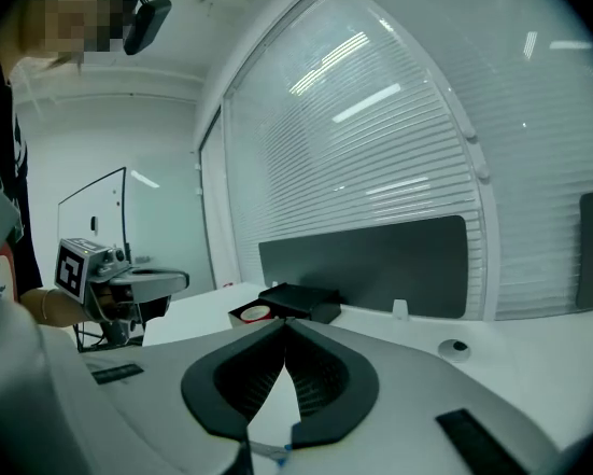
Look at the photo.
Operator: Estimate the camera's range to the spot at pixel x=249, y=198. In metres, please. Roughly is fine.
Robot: 0.92
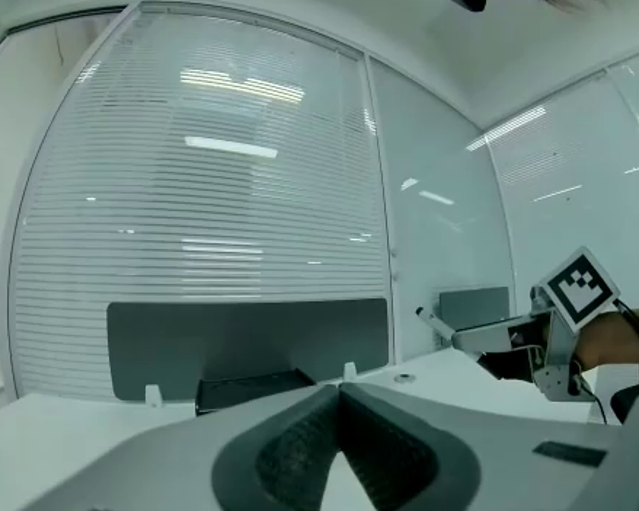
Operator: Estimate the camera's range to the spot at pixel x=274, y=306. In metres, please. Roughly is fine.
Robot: 0.56
